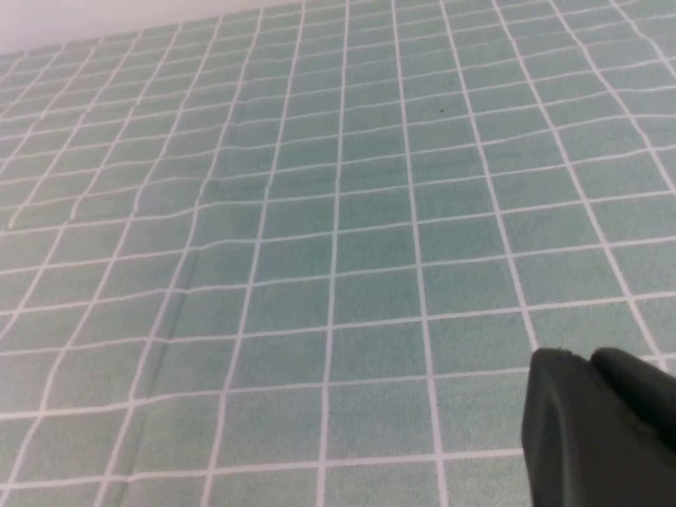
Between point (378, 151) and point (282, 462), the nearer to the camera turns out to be point (282, 462).
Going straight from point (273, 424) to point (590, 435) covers 20.0 cm.
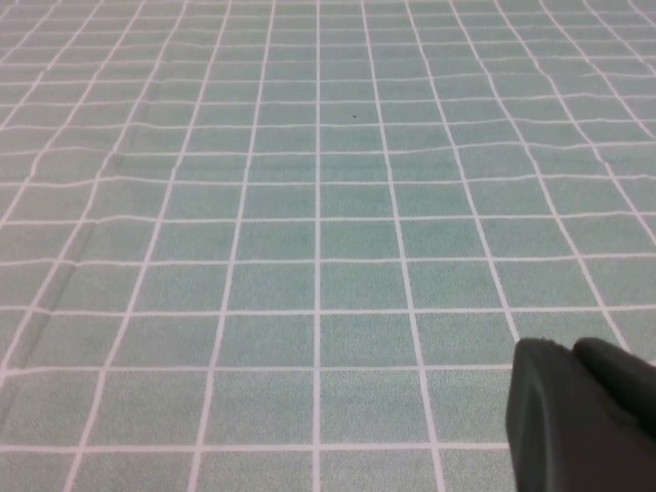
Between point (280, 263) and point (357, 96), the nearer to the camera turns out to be point (280, 263).
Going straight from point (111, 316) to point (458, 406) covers 16.3 cm.
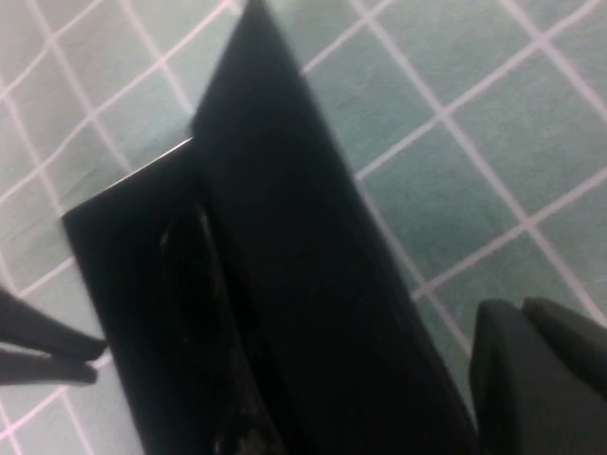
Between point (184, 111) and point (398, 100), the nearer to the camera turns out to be point (398, 100).
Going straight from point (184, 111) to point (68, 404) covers 14.3 cm.
